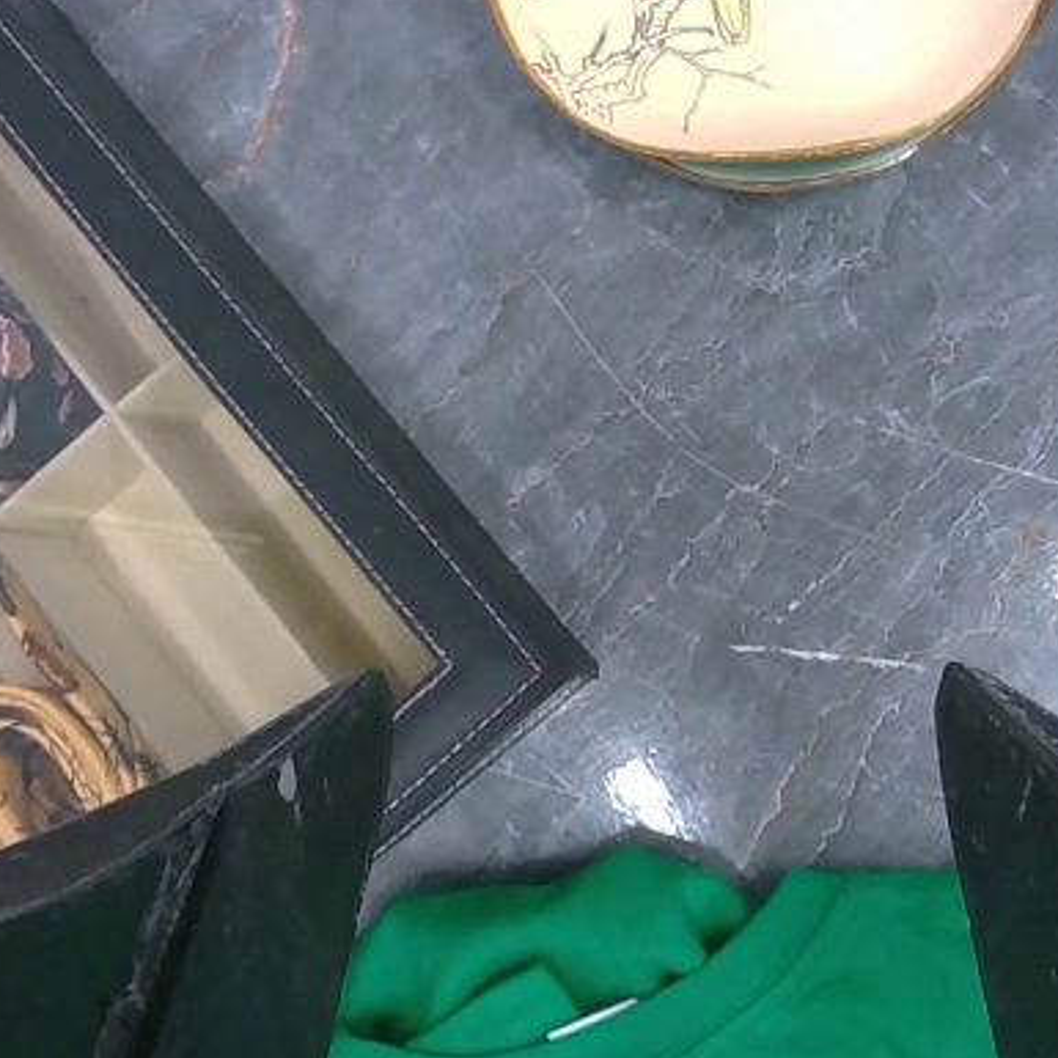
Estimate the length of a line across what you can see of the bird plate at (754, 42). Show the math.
Real size ≈ 17.5 cm
Opposite edges: (507, 43), (1026, 43)
Size in the image = 1026 - 507 = 519 px
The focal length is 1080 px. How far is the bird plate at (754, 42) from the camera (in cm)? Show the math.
Distance from the camera = focal length · real size / size in the image = 1080 · 17.5 / 519 = 36.4 cm
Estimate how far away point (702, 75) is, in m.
0.376
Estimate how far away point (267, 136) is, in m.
0.409
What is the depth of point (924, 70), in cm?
36.3
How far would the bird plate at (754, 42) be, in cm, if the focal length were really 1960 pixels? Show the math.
Distance from the camera = focal length · real size / size in the image = 1960 · 17.5 / 519 = 66.1 cm
